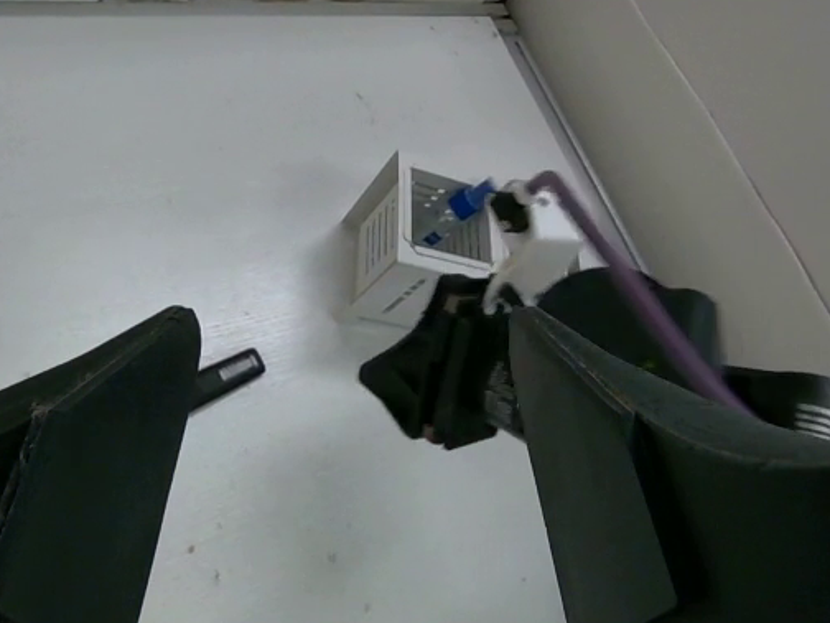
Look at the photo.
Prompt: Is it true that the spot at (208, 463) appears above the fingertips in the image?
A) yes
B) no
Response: B

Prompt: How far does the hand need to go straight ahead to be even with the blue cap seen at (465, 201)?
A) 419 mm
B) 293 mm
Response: B

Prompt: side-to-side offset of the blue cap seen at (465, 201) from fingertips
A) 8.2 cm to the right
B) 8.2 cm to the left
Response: A

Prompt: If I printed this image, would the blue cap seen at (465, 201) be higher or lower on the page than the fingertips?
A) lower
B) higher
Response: B

